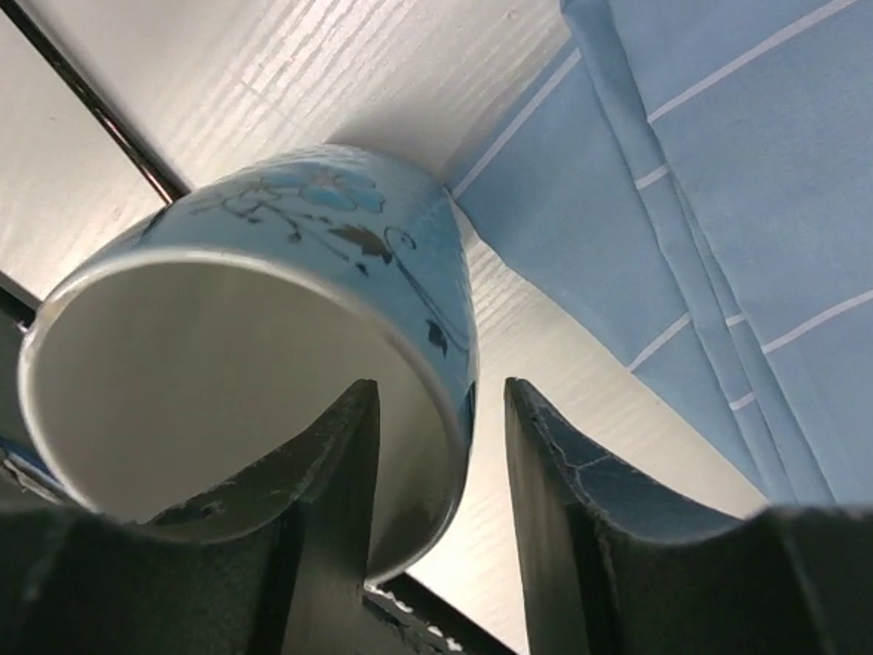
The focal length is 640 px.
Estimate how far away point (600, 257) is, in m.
0.188
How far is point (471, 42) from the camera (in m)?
0.174
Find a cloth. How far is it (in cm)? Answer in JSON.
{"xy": [771, 178], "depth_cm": 17.3}
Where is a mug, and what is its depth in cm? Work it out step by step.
Location: (355, 265)
Opposite edges: (55, 288), (473, 391)
Apparent size = √((473 - 55)² + (391 - 288)²) = 431 px
Actual size ≈ 7.1 cm
Distance from the camera = focal length · actual size / apparent size = 640 · 7.1 / 431 = 10.5 cm
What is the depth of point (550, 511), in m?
0.082
